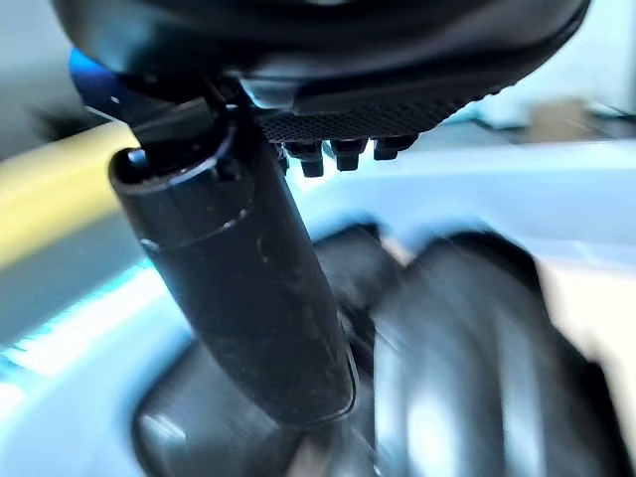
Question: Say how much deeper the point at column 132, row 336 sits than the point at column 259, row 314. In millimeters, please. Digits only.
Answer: 104

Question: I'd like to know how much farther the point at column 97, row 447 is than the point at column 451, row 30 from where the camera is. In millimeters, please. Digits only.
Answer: 152

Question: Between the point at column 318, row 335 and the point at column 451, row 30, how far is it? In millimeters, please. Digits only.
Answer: 64

